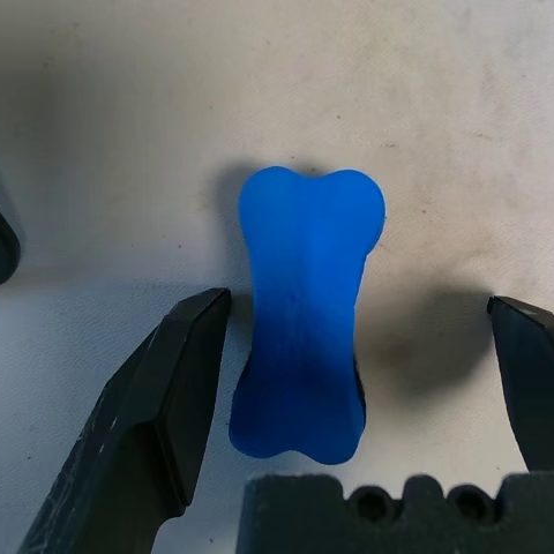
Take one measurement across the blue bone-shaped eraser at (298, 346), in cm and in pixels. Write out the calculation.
Physical size ≈ 7.4 cm
Opposite edges: (288, 450), (315, 175)
Apparent size = √((315 - 288)² + (450 - 175)²) = 276 px
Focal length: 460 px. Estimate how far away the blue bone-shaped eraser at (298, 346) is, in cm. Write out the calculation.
Depth = focal length × physical size / apparent size = 460 × 7.4 / 276 = 12.3 cm
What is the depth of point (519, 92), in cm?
13.1
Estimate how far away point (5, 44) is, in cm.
12.6
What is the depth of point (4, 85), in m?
0.127
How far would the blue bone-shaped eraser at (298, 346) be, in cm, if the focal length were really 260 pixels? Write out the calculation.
Depth = focal length × physical size / apparent size = 260 × 7.4 / 276 = 7.0 cm
